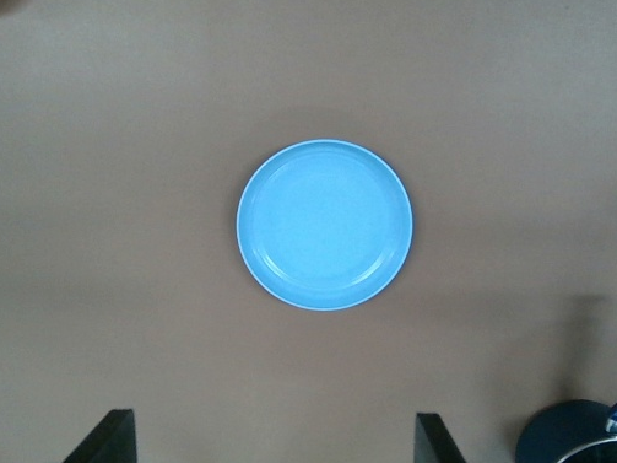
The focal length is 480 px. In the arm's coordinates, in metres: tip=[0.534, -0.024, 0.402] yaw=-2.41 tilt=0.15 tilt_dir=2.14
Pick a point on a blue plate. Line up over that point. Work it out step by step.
Blue plate: at (325, 209)
Going straight down, the gripper lands at: (305, 214)
Error right in the image ≈ 0.023 m
Error up in the image ≈ 0.005 m
Image right, in the arm's axes = (cos(yaw), sin(yaw)) = (cos(-2.41), sin(-2.41)) = (-0.744, -0.668)
Image up, in the arm's axes = (-sin(yaw), cos(yaw)) = (0.668, -0.744)
Move = error right · image right + error up · image up = 0.023 · (-0.744, -0.668) + 0.005 · (0.668, -0.744) = (-0.014, -0.019) m
Goal = tip + move = (0.534, -0.024) + (-0.014, -0.019) = (0.520, -0.043) m
Length of the move = √((-0.014)² + (-0.019)²) = 0.024 m
Lined up before moving (within 0.02 m)? 0.024 ≥ 0.02, so no
